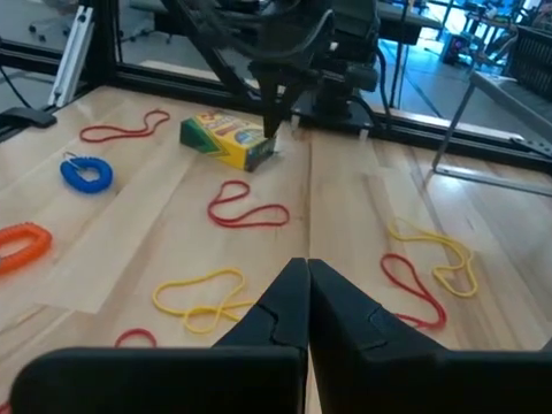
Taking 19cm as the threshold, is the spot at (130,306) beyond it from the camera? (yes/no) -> Yes.
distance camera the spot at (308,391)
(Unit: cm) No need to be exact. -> That's 22cm.
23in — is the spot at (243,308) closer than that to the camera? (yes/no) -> Yes.
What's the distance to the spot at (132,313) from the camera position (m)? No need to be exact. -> 0.25m or so.
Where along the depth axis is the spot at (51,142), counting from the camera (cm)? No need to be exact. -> Its depth is about 41cm.
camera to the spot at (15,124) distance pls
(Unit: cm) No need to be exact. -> I'd say 43cm.
